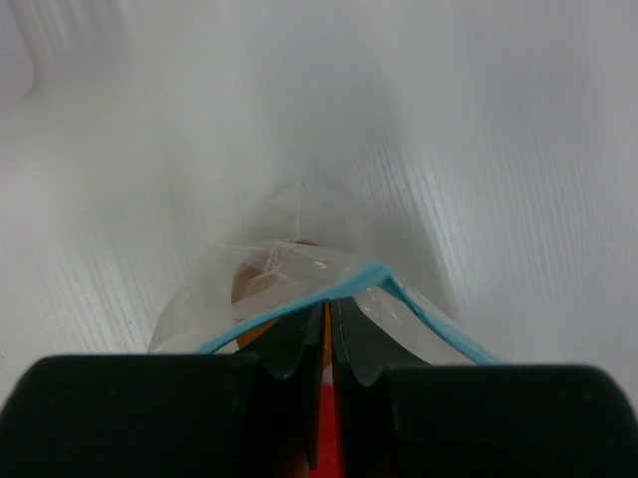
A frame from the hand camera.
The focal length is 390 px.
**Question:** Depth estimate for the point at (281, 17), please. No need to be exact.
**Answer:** 8 inches

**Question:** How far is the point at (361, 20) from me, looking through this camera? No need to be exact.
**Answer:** 8 inches

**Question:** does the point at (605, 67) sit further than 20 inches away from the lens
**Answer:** No

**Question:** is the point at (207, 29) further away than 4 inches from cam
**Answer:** Yes

